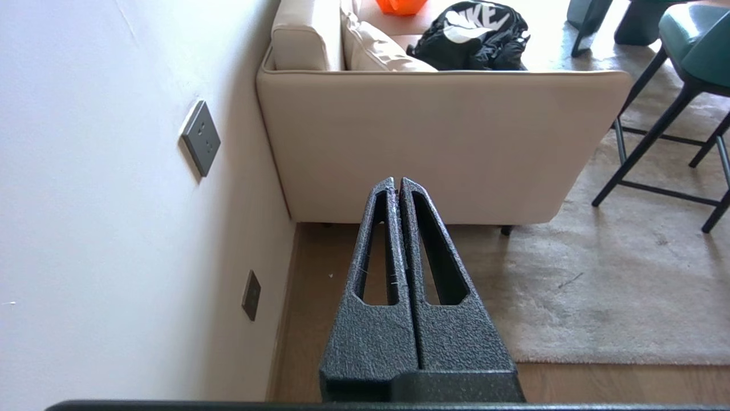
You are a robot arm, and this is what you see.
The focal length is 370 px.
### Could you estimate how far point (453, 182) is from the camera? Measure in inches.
~41.0 inches

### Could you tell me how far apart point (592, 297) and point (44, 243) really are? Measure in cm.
~135.1 centimetres

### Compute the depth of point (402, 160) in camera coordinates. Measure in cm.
~97.7 centimetres

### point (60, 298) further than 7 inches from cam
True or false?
true

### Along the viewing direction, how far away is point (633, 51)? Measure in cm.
~221.3 centimetres

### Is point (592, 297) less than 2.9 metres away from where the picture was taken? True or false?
true

